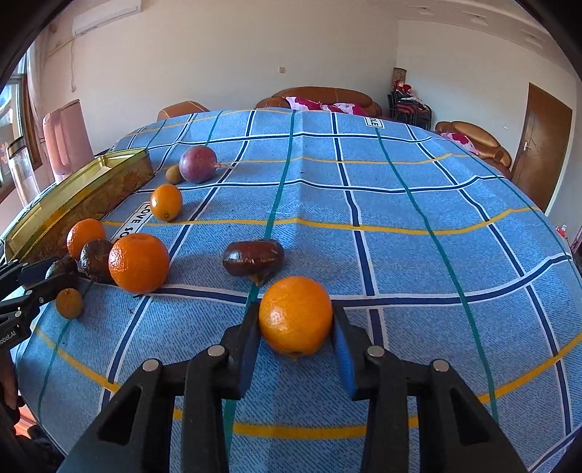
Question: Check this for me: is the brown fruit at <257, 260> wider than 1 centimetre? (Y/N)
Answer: Y.

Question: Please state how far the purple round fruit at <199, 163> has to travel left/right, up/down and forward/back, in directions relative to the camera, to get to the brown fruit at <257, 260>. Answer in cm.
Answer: Right 9.4 centimetres, down 11.2 centimetres, back 11.2 centimetres.

